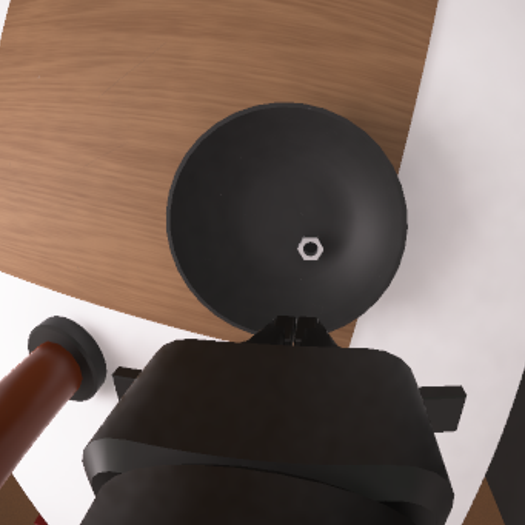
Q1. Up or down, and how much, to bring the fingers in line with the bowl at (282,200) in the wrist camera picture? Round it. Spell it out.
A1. Up by three centimetres

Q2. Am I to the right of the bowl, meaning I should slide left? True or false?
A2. True

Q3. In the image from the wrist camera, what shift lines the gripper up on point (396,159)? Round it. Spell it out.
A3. Right by six centimetres and up by six centimetres

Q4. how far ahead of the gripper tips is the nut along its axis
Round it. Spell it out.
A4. Twelve centimetres

